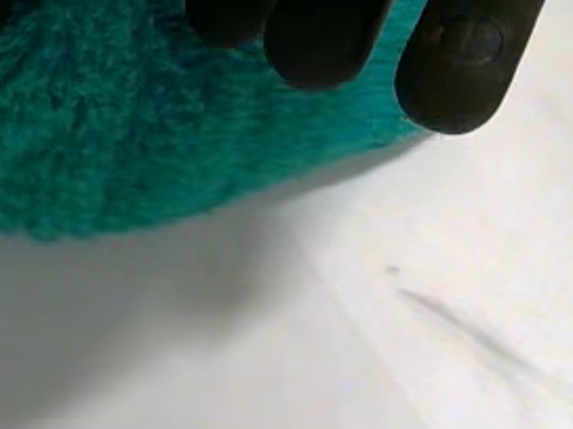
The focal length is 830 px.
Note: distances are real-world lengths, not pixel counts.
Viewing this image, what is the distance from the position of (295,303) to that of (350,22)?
6.6 cm

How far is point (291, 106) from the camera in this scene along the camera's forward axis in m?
0.201

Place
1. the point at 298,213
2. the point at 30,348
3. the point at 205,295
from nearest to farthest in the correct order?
1. the point at 30,348
2. the point at 205,295
3. the point at 298,213

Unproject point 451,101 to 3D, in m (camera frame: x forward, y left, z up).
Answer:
(0.119, -0.023, 0.016)

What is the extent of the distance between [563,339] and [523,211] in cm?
4.5

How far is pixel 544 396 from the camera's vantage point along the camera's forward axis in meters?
0.212

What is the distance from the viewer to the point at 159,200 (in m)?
0.159

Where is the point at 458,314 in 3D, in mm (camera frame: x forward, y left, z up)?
(207, -40, -23)

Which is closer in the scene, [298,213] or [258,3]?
[258,3]

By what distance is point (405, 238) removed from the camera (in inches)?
8.26

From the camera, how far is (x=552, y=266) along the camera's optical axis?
256 millimetres

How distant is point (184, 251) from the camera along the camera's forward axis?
15.6 centimetres

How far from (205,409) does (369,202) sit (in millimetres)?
84

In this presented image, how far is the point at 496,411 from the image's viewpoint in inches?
7.68

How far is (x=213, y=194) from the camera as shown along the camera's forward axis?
17.1cm

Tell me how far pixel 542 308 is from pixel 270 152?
95 mm

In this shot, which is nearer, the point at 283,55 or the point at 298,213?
the point at 283,55

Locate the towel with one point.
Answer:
[60, 118]
